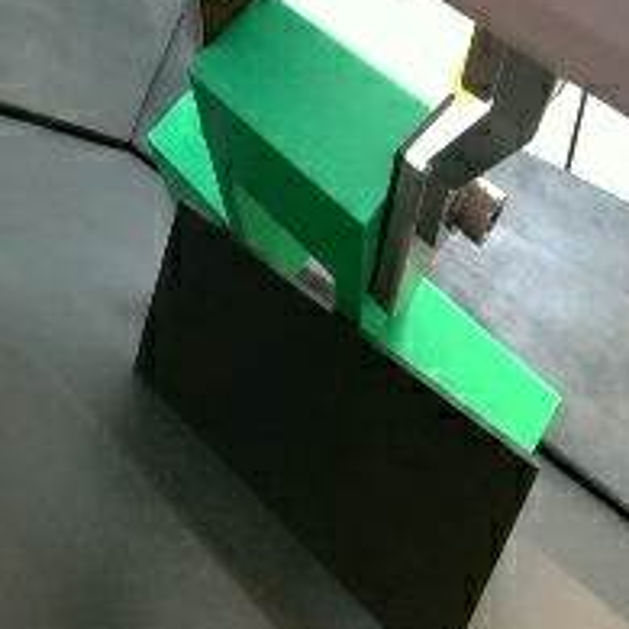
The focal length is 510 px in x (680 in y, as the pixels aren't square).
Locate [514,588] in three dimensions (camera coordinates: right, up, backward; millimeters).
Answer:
(70, -73, -186)

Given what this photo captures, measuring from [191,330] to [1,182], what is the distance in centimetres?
16.6

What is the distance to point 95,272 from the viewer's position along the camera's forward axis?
22.2 centimetres

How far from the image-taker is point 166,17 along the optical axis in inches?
21.88

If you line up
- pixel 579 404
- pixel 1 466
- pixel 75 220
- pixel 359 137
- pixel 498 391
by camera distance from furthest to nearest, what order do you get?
1. pixel 579 404
2. pixel 75 220
3. pixel 498 391
4. pixel 359 137
5. pixel 1 466

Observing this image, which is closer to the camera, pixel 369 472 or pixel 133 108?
pixel 369 472

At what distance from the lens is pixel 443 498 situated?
129 mm

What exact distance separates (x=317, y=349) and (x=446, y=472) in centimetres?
4.1

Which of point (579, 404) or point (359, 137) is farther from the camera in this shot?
point (579, 404)

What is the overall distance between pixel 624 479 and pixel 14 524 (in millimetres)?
336

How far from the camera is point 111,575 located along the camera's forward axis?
0.105 metres

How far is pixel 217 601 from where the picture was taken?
4.50 inches

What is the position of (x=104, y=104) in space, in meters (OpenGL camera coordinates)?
(-0.196, 0.148, -0.454)

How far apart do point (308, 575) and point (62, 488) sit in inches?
2.56

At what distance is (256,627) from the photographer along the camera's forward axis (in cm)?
11.4

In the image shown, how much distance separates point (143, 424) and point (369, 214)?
0.274ft

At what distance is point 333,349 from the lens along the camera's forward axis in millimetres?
140

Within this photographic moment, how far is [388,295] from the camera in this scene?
6.81 inches

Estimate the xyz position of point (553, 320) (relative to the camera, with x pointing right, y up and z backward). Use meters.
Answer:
(0.170, -0.003, -0.374)

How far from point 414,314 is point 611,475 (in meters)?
0.185

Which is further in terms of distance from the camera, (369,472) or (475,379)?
(475,379)

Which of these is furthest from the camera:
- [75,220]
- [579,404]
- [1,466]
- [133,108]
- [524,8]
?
[133,108]

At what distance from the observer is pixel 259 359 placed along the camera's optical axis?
15.1 centimetres
